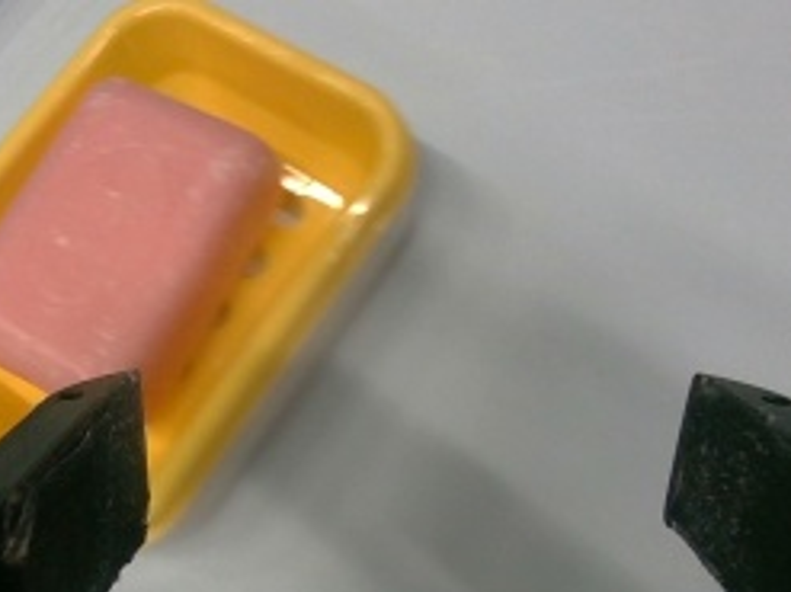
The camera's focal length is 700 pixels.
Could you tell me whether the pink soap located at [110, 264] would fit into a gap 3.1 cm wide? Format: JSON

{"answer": false}

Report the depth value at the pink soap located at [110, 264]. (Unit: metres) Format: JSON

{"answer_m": 0.158}

